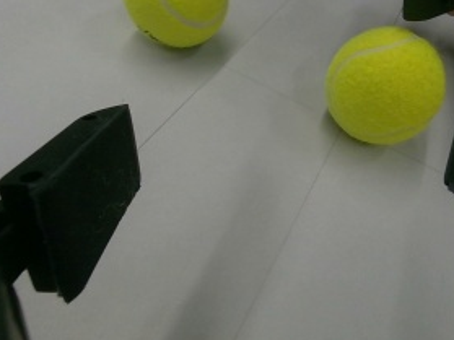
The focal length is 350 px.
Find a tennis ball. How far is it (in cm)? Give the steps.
Pixel: (386, 70)
Endpoints: (326, 85), (443, 85)
Size in pixels = 443 - 326 = 117 px
Real size ≈ 6.2 cm
Depth = focal length · real size / size in pixels = 350 · 6.2 / 117 = 18.5 cm
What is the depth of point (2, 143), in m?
0.177
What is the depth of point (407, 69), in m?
0.178
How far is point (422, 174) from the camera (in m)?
0.217
